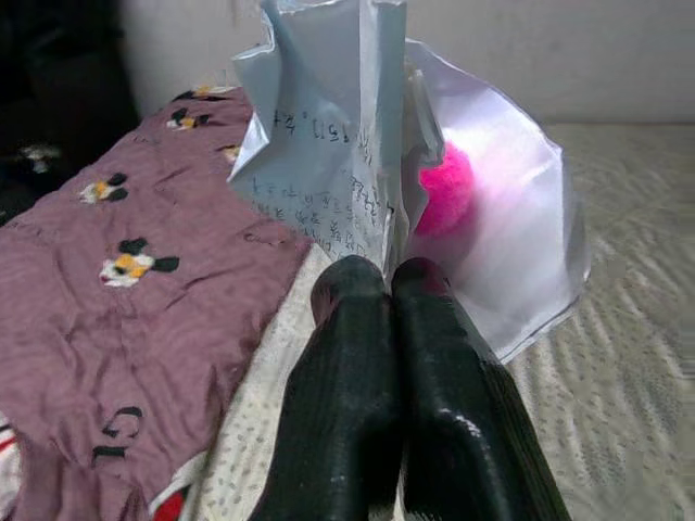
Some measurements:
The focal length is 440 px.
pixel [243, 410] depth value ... 51.9 cm
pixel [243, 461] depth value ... 46.8 cm
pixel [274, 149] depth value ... 13.3 cm
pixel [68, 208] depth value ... 91.7 cm
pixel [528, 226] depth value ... 10.9 cm
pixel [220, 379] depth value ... 52.5 cm
